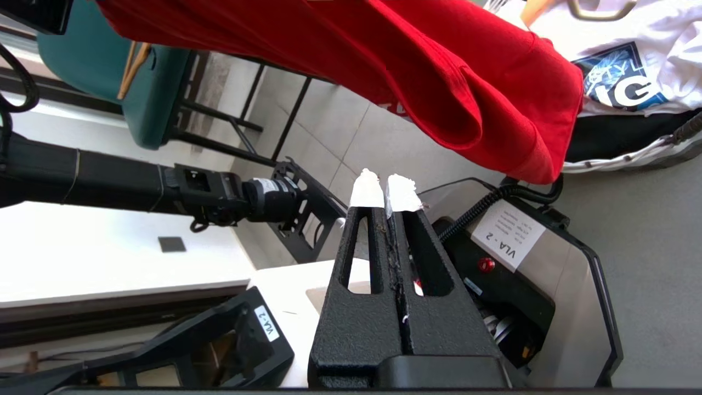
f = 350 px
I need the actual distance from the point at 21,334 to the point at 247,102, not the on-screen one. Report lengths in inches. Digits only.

44.6

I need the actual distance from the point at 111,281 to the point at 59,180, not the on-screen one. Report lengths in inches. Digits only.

37.3

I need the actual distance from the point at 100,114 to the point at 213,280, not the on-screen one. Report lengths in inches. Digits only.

31.2

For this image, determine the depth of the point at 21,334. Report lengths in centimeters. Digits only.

102.3

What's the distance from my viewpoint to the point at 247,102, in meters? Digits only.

1.624

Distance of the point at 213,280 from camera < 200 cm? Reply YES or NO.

YES.

